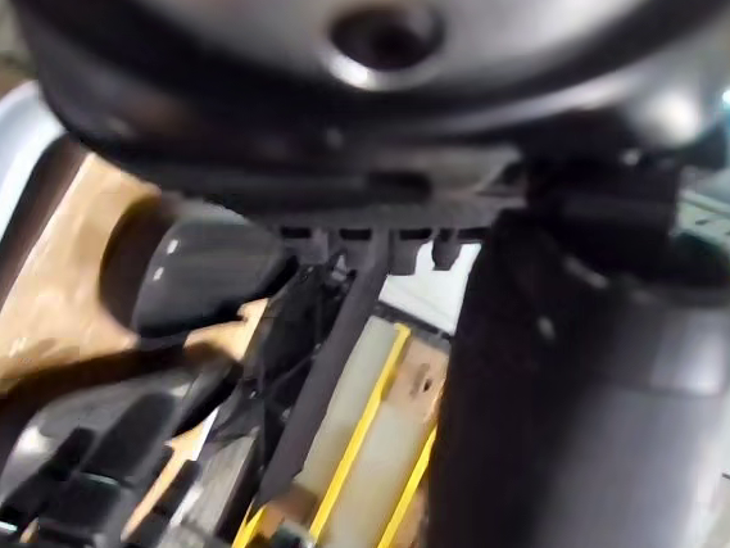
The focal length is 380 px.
Looking at this photo, what's the depth of the spot at x=716, y=140?
Answer: About 47 mm.
Can you tell me which is farther away, the spot at x=66, y=113 or the spot at x=267, y=249?
Answer: The spot at x=267, y=249.
Is the spot at x=495, y=483 less than 110 mm out from the lens? True or false?
Answer: True.
What's the range from the camera to the spot at x=526, y=330?
Answer: About 48 mm.
